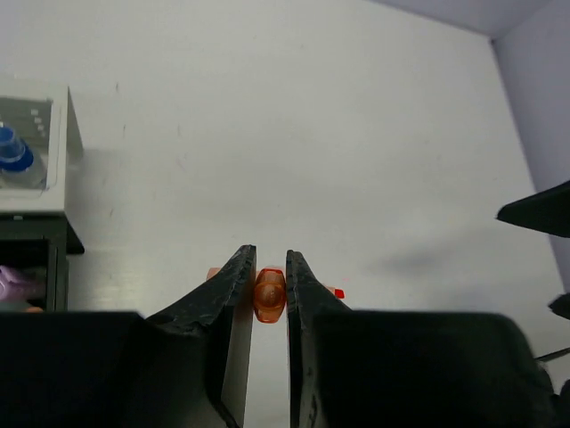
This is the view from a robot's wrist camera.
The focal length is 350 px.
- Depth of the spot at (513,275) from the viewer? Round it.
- 25 inches.
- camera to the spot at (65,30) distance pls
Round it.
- 17 inches.
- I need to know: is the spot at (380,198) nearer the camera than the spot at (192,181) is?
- No.
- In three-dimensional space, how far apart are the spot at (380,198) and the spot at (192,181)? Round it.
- 11 inches.
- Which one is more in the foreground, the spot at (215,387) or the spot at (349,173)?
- The spot at (215,387).
